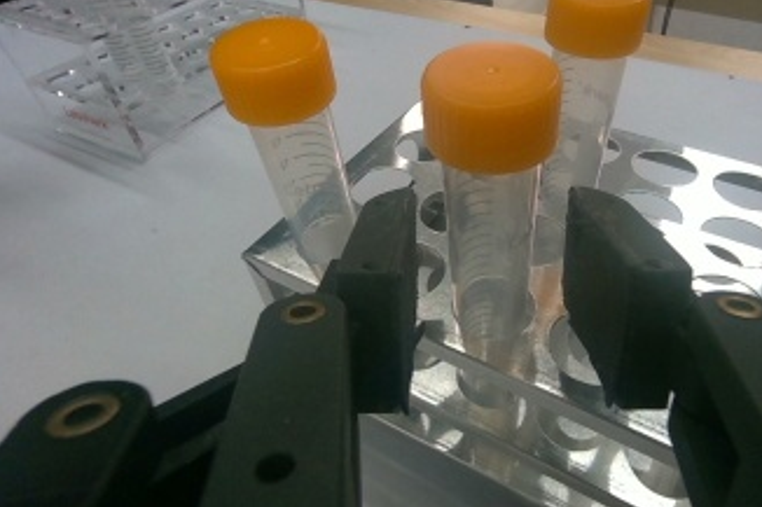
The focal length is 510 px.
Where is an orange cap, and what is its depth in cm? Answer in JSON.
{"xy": [272, 61], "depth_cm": 8.5}
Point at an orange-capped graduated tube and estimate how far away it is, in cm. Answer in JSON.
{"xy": [492, 82], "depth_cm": 7.1}
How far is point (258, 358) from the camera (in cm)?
6.1
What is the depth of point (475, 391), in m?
0.11
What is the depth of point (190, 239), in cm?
23.6
